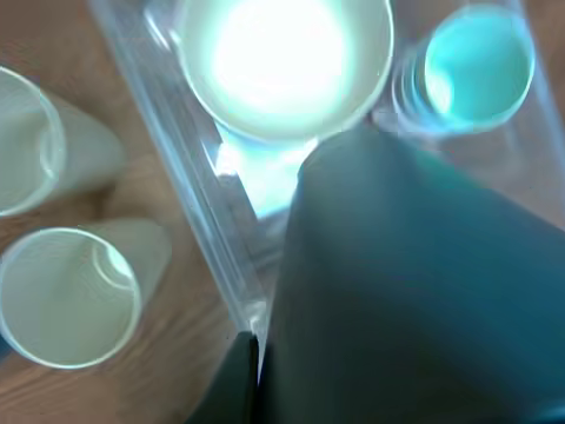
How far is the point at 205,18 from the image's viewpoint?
315 millimetres

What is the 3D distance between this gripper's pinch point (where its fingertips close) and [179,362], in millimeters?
362

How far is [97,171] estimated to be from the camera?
316mm

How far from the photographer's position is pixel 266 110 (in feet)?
1.172

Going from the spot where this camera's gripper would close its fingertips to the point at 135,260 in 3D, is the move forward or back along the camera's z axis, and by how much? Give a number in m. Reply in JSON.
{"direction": "forward", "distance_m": 0.159}

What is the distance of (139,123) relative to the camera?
387 millimetres

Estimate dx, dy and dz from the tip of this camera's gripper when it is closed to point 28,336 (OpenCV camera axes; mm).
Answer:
(-162, 48, 148)

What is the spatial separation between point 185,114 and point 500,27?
0.915 feet

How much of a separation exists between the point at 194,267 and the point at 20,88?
0.233m

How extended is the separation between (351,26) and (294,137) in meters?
0.117

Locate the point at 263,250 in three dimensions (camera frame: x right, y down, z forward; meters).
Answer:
(-0.021, 0.041, 0.409)

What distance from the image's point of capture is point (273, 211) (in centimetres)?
40.6

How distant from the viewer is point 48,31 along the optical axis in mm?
371

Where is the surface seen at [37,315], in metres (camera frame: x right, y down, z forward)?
(-0.171, 0.072, 0.257)

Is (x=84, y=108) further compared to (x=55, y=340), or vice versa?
(x=84, y=108)

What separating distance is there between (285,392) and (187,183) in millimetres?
225

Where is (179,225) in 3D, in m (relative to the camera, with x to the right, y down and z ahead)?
(-0.109, 0.014, 0.400)

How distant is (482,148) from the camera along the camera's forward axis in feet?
1.377

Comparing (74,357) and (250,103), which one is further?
(250,103)

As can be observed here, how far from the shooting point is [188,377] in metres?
0.417

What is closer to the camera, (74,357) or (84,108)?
(74,357)

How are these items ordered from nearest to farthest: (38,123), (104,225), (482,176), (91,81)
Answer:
1. (104,225)
2. (38,123)
3. (91,81)
4. (482,176)

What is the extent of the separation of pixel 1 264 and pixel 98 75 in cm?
22.8

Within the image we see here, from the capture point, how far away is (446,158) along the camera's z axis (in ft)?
1.365

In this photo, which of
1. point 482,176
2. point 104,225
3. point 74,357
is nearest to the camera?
point 74,357

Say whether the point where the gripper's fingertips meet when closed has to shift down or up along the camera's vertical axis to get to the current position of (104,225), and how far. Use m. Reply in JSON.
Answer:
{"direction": "up", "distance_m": 0.024}

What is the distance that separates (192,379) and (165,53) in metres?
0.348
